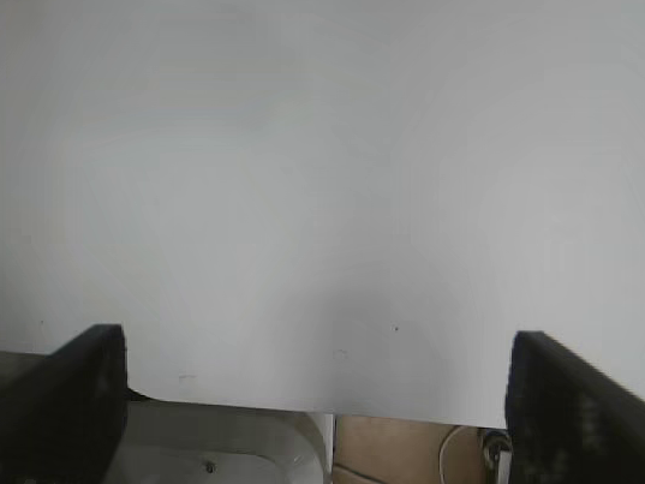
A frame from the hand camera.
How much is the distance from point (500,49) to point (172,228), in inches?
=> 7.7
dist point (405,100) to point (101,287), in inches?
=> 7.7
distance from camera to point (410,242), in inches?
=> 13.0
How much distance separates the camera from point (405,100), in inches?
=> 12.5
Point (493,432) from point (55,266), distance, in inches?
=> 10.3
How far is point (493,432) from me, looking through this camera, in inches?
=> 13.9
